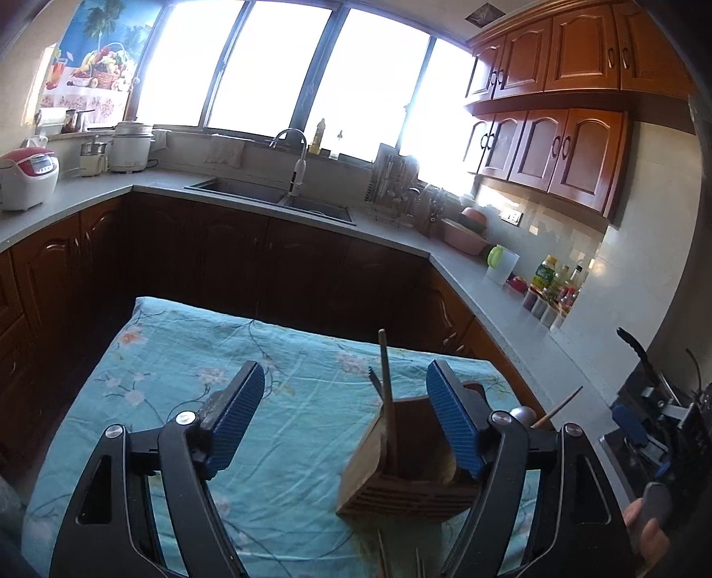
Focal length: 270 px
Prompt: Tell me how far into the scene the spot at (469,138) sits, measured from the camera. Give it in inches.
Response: About 54.8in from the camera.

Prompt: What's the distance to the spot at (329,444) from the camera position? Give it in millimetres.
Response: That's 315mm.

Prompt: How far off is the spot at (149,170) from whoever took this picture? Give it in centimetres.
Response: It's roughly 116.1cm from the lens.

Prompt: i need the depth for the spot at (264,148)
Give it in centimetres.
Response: It's roughly 128.6cm from the lens.

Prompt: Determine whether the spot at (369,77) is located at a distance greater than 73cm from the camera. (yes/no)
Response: Yes.

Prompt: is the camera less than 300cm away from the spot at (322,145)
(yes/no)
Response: Yes.

